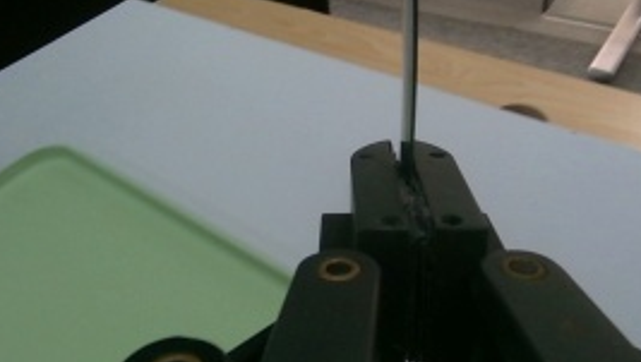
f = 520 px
The scene depth at the surface at x=416, y=171 is ten centimetres.
From the viewpoint of this photo, the surface at x=469, y=65 is fifty-three centimetres away.
For the surface at x=390, y=240 versus the surface at x=178, y=147, closer to the camera is the surface at x=390, y=240.
In the real scene, the surface at x=634, y=128 and the surface at x=426, y=154 are separated by forty centimetres, point to point.
The distance from the camera to the surface at x=106, y=288 comes out to thirty-eight centimetres.
From where the picture was taken, the surface at x=426, y=154 is about eleven centimetres away.
In camera coordinates, the surface at x=634, y=128 has a depth of forty-three centimetres.
distance from the surface at x=416, y=171 to the surface at x=390, y=240 is roughly three centimetres
